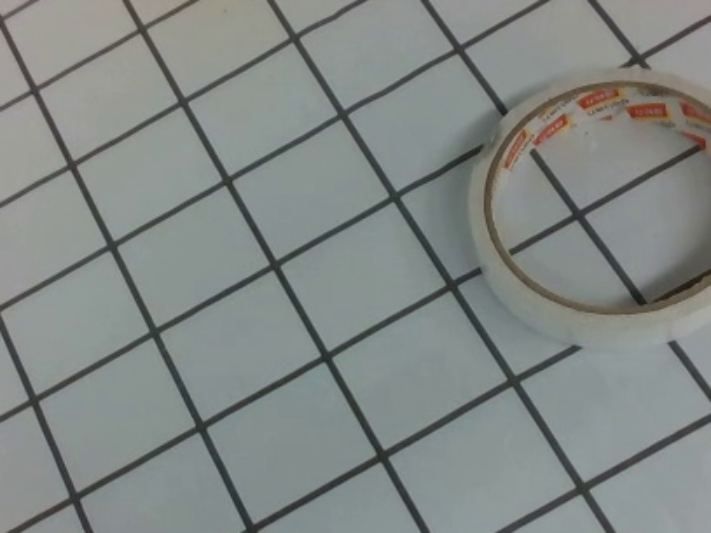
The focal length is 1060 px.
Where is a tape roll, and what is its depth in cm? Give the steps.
Position in the image: (666, 100)
Endpoints: (609, 71), (634, 345)
Span in pixels = √((634 − 609)² + (345 − 71)²) = 275 px
Physical span ≈ 9.1 cm
Distance from the camera = focal length × physical span ÷ span in pixels = 1060 × 9.1 ÷ 275 = 35.1 cm
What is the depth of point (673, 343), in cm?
33.0
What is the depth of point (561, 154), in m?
0.36
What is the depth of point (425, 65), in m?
0.38
